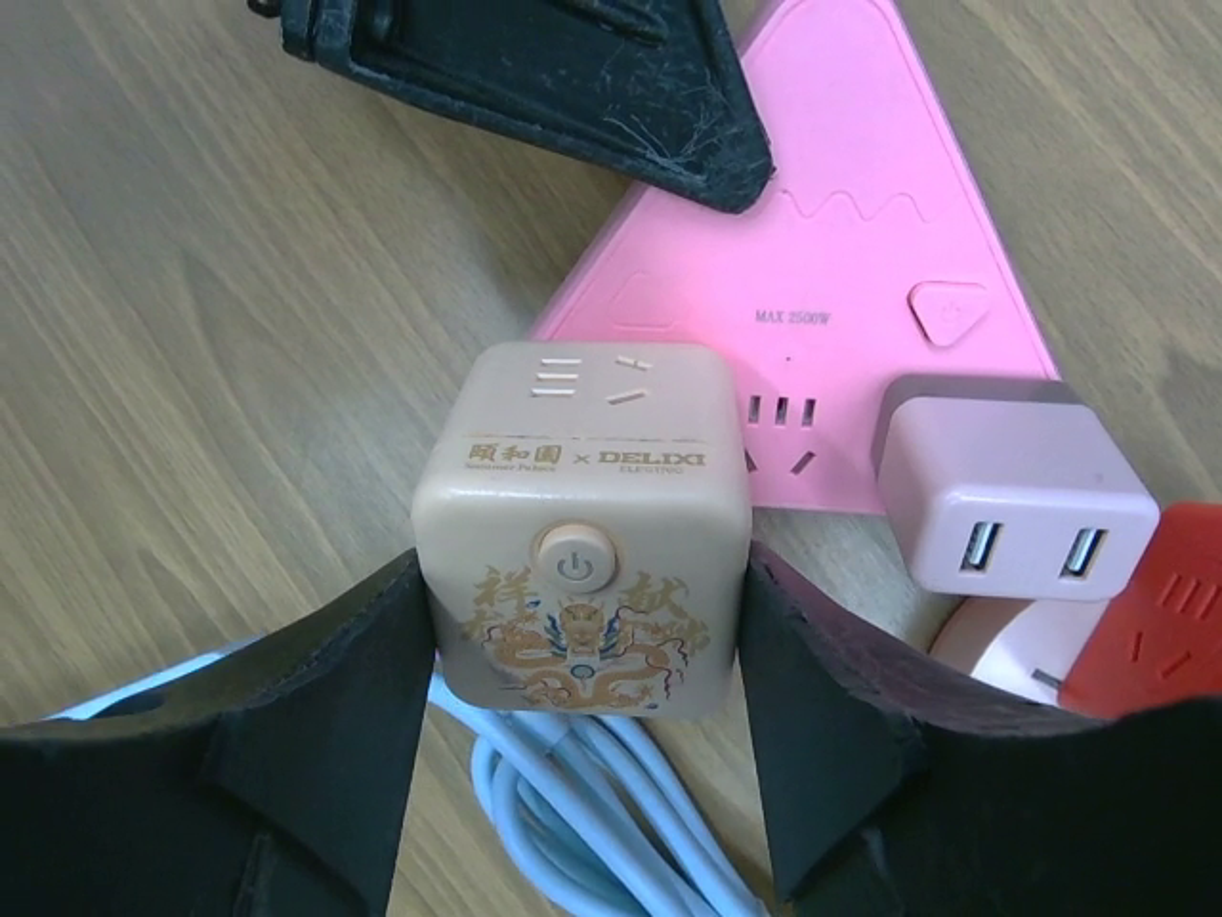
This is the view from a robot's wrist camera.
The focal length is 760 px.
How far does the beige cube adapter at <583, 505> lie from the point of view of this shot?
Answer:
~120 millimeters
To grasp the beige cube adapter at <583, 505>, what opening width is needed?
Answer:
~55 millimeters
